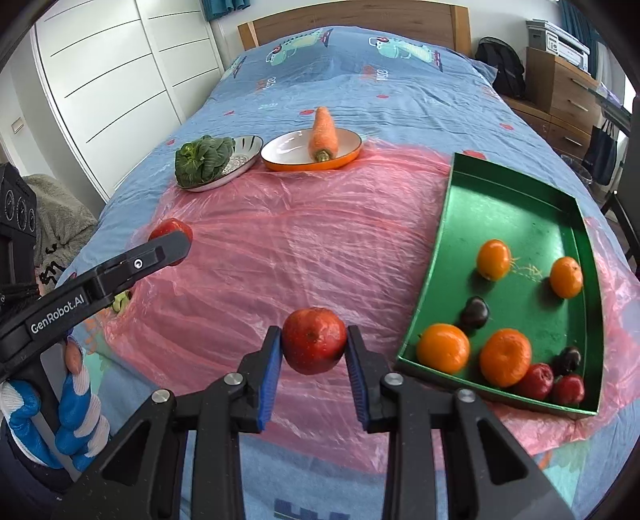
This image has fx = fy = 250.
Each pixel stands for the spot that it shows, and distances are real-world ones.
the point at (x=289, y=245)–the point at (x=256, y=306) distance ... 7.5 cm.
the point at (x=256, y=306)-to-point at (x=188, y=281) depth gap ... 4.0 cm.
the point at (x=351, y=265) vs the point at (x=140, y=148) closest ... The point at (x=351, y=265).
nearest to cam (the point at (x=289, y=245)|the point at (x=360, y=367)) ... The point at (x=360, y=367).
the point at (x=360, y=367)–the point at (x=214, y=289) distance ... 20.9 cm.
the point at (x=214, y=289) depth value ... 25.3 cm.
spatial distance the point at (x=140, y=148) to the point at (x=351, y=265) ... 139.6 cm.
